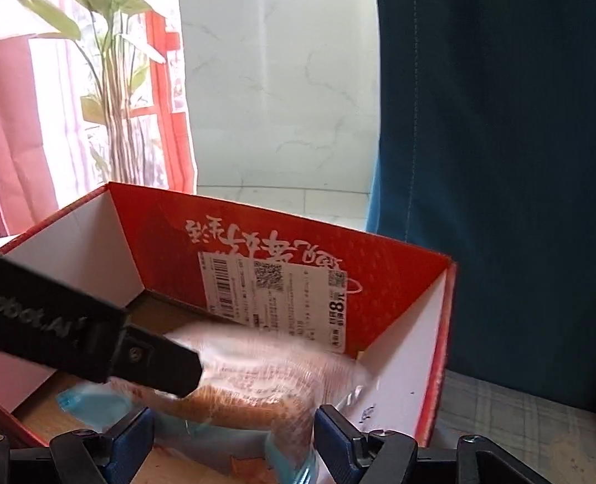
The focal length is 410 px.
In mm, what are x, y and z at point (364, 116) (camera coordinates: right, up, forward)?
(317, 589, 1852)

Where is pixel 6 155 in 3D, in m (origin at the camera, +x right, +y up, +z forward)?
(-0.442, 0.157, 0.522)

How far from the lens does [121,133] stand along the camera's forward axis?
0.747 m

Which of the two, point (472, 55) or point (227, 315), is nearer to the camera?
point (472, 55)

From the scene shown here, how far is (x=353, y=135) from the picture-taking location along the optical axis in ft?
6.226

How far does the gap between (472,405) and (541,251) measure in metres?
0.146

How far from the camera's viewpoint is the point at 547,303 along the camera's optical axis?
0.955 ft

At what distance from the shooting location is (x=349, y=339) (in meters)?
0.323

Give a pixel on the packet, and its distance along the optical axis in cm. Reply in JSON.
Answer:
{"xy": [253, 388], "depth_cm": 13.1}

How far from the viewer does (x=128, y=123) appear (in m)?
0.761

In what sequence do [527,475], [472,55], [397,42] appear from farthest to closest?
[397,42]
[472,55]
[527,475]

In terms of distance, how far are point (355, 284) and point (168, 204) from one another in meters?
0.168

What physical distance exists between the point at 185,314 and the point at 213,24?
1696mm

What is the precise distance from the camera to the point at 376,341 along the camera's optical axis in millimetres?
311

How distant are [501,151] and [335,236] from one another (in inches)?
5.53

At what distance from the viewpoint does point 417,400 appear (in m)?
0.176

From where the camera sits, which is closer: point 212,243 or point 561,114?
point 561,114

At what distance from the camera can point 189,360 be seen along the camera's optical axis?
13.0 centimetres
